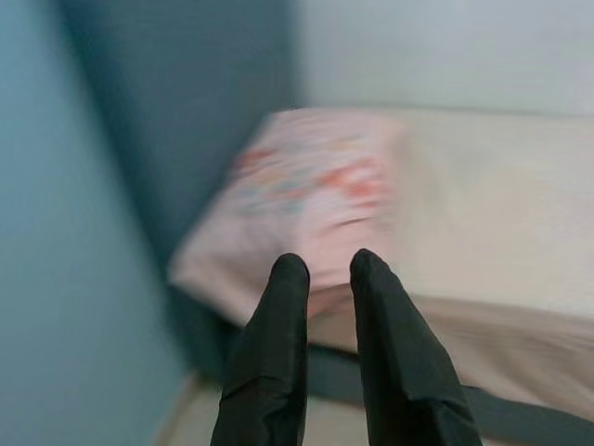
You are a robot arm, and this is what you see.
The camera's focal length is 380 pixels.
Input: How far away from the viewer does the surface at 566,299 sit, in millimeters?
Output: Its depth is about 605 millimeters.
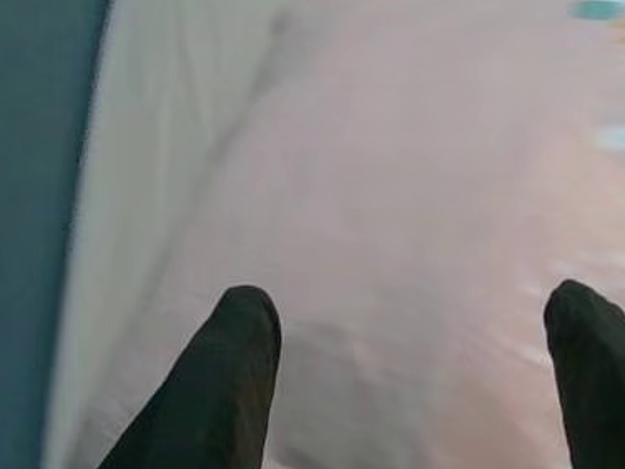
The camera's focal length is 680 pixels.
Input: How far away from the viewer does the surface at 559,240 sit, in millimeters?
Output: Its depth is about 268 millimeters.
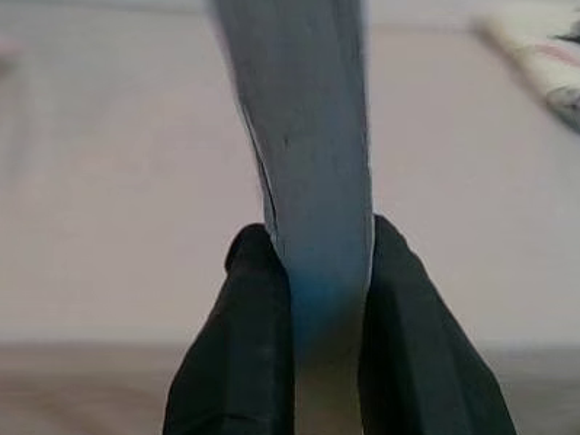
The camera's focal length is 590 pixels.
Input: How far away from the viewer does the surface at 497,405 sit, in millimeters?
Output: Its depth is about 66 millimeters.
